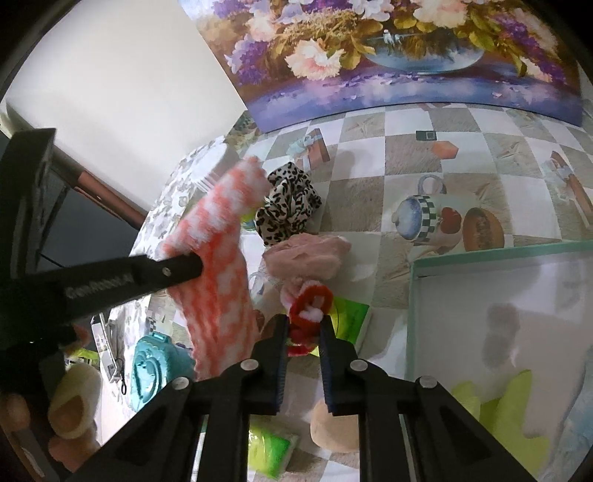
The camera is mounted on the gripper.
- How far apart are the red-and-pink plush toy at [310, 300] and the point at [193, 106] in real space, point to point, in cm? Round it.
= 58
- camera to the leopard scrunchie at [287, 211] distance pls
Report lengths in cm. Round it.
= 20
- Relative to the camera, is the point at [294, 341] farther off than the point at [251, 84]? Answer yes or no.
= no
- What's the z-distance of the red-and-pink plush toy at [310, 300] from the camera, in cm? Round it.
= 12
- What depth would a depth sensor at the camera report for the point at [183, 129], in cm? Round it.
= 51
